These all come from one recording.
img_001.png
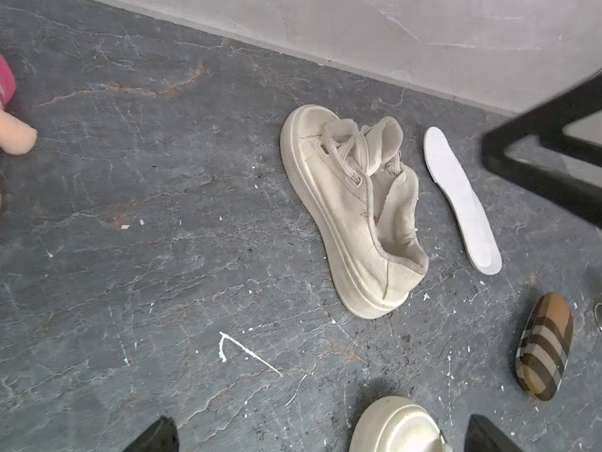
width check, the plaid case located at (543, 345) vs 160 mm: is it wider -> no
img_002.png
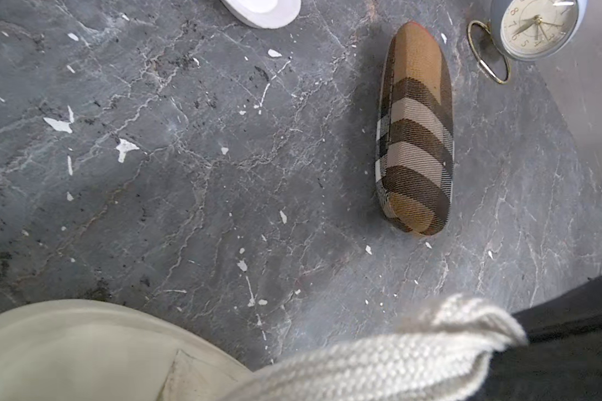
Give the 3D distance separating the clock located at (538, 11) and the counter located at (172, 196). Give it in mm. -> 376
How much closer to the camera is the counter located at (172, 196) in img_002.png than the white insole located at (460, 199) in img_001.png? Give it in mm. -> 346
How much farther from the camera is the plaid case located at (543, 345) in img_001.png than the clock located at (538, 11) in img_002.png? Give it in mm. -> 68
